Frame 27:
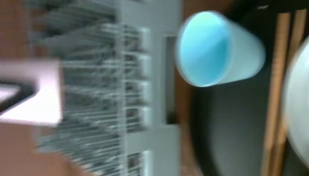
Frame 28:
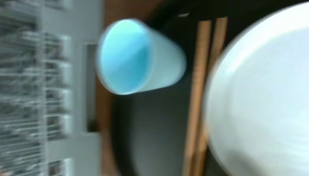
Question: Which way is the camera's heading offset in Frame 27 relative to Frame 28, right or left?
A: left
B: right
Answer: A

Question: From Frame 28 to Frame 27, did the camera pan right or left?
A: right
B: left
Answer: B

